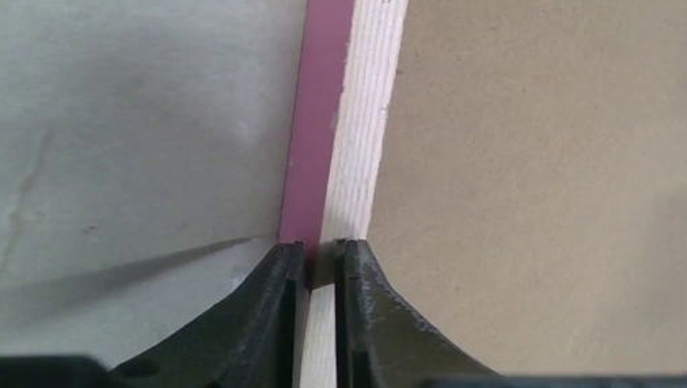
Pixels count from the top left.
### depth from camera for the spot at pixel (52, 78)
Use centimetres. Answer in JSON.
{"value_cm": 11.6}

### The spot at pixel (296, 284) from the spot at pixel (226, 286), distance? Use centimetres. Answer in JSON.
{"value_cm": 4.8}

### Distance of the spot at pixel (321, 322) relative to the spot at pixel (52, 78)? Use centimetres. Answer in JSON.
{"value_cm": 8.6}

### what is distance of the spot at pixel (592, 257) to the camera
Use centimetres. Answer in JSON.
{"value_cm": 25.0}

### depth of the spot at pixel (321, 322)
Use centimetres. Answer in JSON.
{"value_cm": 15.4}

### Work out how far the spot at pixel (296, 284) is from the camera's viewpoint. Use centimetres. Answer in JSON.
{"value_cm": 11.9}

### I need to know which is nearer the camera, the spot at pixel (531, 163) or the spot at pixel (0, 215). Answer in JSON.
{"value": "spot at pixel (0, 215)"}

